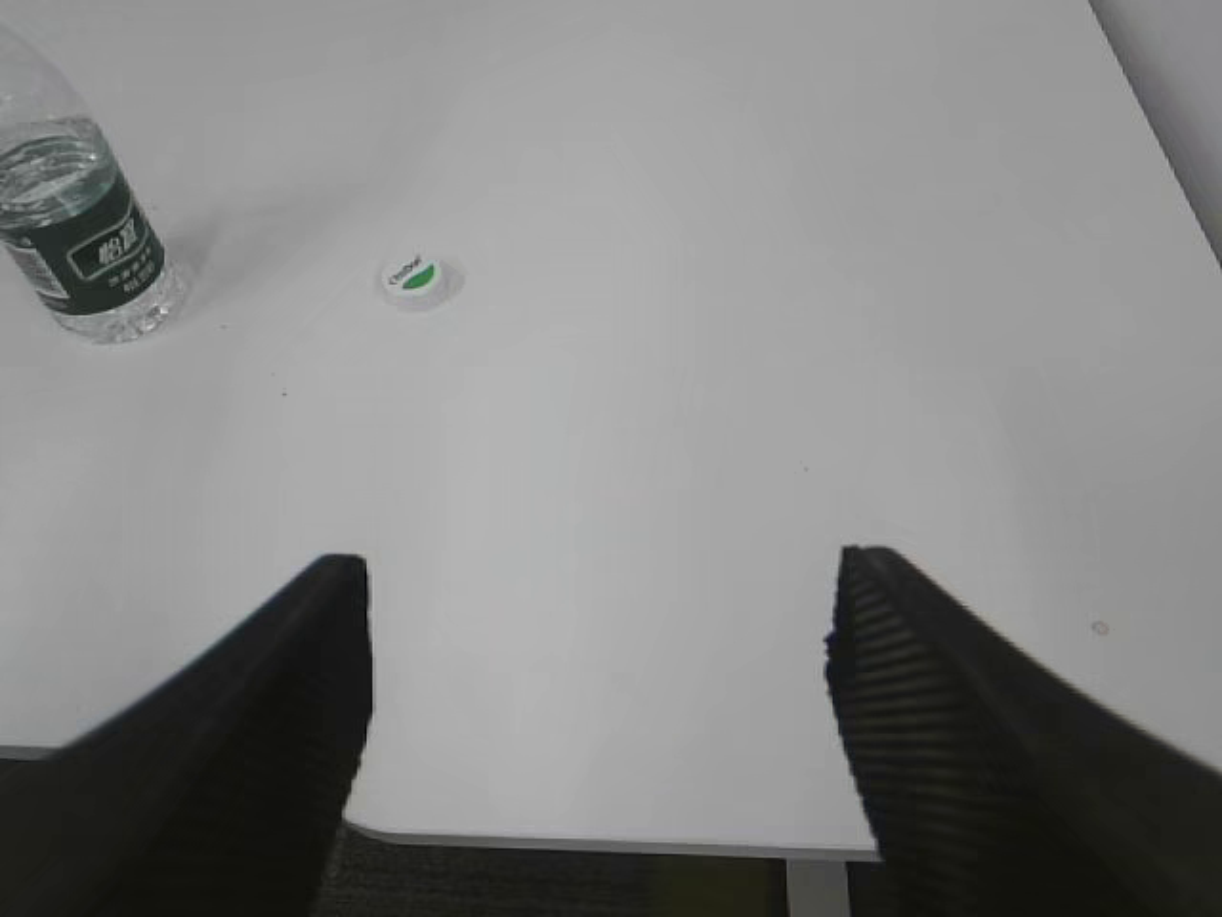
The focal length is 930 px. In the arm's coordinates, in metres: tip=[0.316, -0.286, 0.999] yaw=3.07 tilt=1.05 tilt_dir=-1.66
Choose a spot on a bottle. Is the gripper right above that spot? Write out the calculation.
Bottle: pixel (79, 237)
Where the gripper would land: below the picture
Gap right in the picture ~ -0.219 m
Gap up in the picture ~ 0.262 m
Picture right, in the arm's axes = (cos(yaw), sin(yaw)) = (cos(3.07), sin(3.07)) = (-0.997, 0.072)
Picture up, in the arm's axes = (-sin(yaw), cos(yaw)) = (-0.072, -0.997)
Move = gap right * picture right + gap up * picture up = -0.219 * (-0.997, 0.072) + 0.262 * (-0.072, -0.997) = (0.199, -0.277) m
New position = tip + move = (0.316, -0.286) + (0.199, -0.277) = (0.515, -0.563) m
Distance to move = sqrt(0.199**2 + (-0.277)**2) = 0.341 m
Lined up (within 0.02 m)? 0.341 >= 0.02, so no
